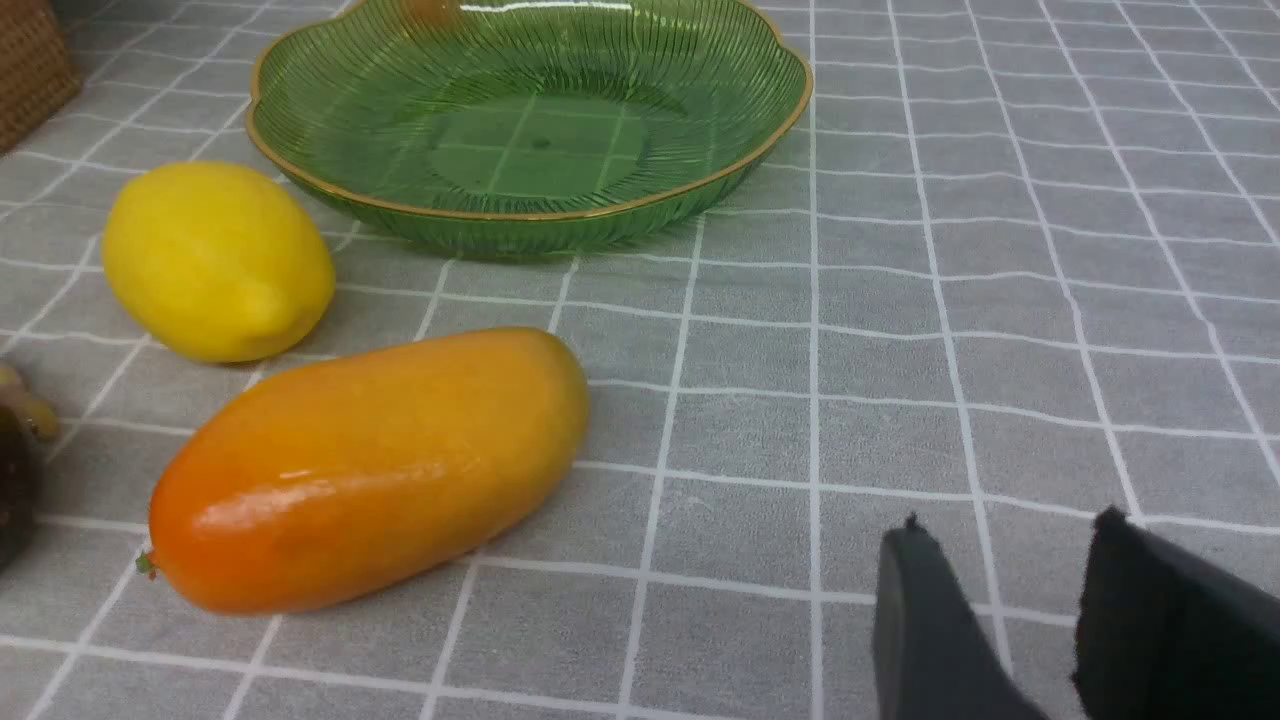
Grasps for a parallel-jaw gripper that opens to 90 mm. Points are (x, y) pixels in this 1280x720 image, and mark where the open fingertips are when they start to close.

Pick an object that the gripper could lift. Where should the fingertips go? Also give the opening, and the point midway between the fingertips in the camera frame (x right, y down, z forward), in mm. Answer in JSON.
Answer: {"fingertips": [[86, 279], [351, 262]], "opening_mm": 86, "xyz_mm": [-148, -36, 308]}

